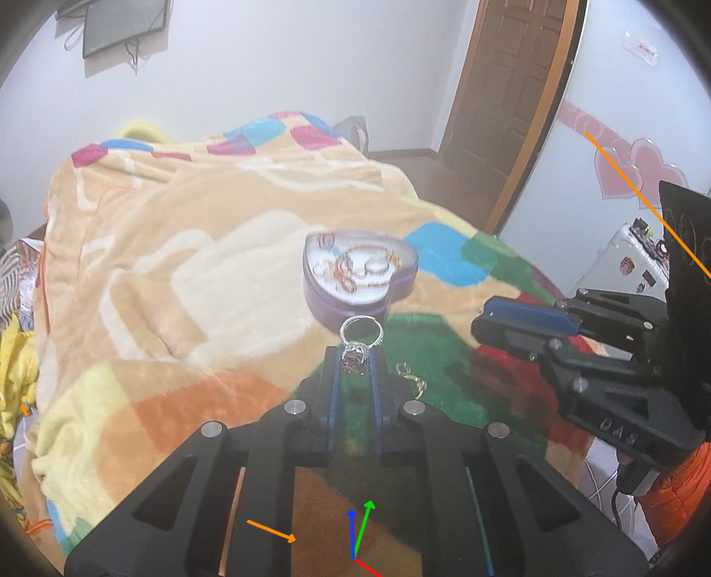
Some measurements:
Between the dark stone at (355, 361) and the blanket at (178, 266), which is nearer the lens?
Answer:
the dark stone
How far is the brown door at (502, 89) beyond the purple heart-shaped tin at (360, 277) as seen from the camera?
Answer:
approximately 1051 millimeters
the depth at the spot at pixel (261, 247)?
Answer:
approximately 264 millimeters
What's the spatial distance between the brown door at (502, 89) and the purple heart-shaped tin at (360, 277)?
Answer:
approximately 1950 millimeters
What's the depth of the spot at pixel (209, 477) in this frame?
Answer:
approximately 48 millimeters
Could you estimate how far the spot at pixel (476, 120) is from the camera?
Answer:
approximately 1578 millimeters
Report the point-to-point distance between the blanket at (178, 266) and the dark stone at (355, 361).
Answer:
approximately 210 millimeters
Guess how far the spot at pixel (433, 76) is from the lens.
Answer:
approximately 1484 millimeters
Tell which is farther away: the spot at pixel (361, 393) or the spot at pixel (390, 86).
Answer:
the spot at pixel (390, 86)
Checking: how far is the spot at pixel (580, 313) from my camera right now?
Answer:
approximately 126 millimeters
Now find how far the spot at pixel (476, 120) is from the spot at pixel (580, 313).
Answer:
approximately 2039 millimeters
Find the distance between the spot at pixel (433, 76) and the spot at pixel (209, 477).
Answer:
approximately 2204 millimeters
